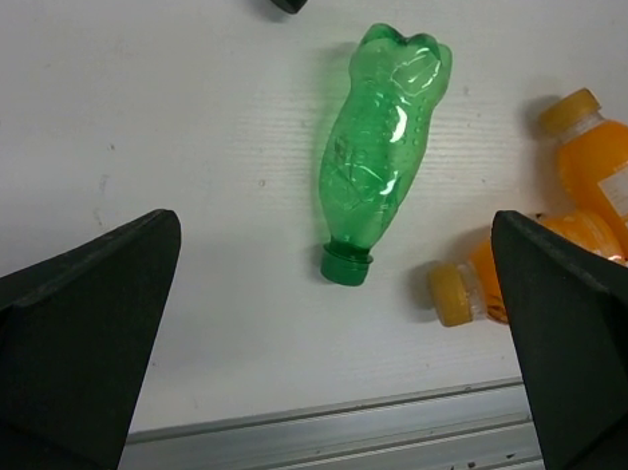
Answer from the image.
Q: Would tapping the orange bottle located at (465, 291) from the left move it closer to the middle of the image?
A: no
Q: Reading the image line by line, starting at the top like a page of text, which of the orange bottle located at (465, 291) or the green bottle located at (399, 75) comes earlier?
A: the green bottle
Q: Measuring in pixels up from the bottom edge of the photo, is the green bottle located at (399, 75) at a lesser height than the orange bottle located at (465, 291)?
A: no
